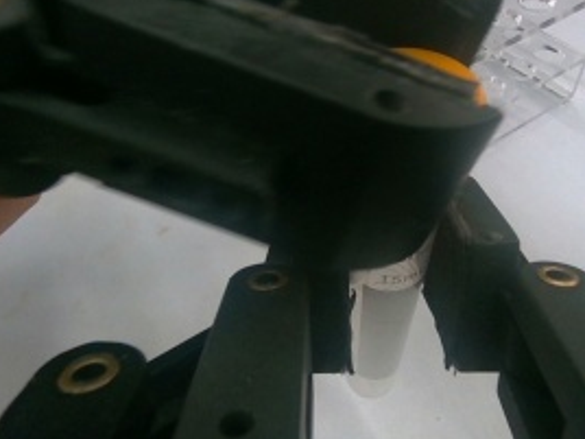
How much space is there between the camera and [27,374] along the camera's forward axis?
0.209m

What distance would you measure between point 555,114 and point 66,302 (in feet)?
0.910

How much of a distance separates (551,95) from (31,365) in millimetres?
305

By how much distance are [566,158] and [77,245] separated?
0.258 m

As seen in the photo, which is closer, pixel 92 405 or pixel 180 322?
pixel 92 405

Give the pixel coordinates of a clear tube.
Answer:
(385, 328)

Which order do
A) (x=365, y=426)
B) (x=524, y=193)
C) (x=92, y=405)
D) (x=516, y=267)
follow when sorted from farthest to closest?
(x=524, y=193)
(x=365, y=426)
(x=516, y=267)
(x=92, y=405)

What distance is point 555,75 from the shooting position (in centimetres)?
27.5

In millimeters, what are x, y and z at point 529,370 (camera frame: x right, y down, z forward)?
(41, 26, 78)

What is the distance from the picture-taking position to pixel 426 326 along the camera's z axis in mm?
194

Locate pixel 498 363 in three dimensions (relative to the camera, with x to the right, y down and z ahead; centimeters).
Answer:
(4.1, 2.9, 9.0)

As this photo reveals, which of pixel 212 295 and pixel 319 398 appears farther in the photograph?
pixel 212 295

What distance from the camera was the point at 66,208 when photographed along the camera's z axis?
26.7 centimetres

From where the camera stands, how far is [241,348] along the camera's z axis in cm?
6.8

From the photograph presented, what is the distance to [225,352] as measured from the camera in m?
0.068

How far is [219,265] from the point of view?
0.753 feet

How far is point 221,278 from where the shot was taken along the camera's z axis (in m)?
0.224

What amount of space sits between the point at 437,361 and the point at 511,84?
0.188 meters
